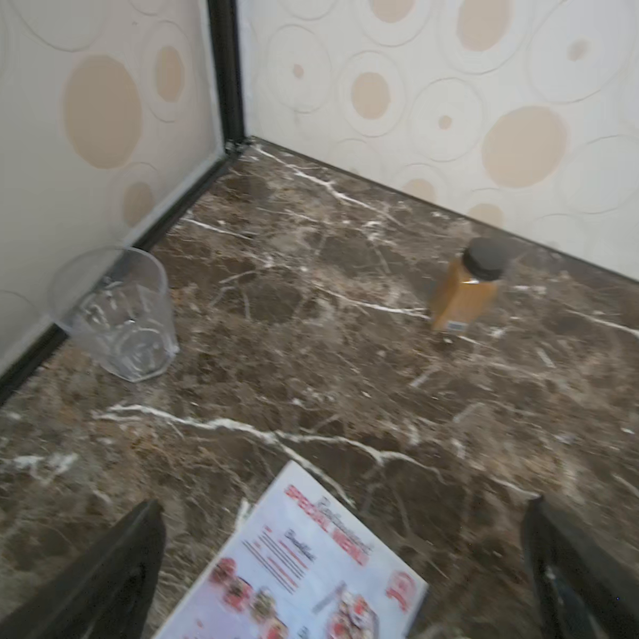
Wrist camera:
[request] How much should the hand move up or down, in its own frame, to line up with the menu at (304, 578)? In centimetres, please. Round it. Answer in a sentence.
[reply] It's 20 cm down.
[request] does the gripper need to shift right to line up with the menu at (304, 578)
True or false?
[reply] False
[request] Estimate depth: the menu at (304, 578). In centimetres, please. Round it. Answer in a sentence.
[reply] The depth is 27 cm.
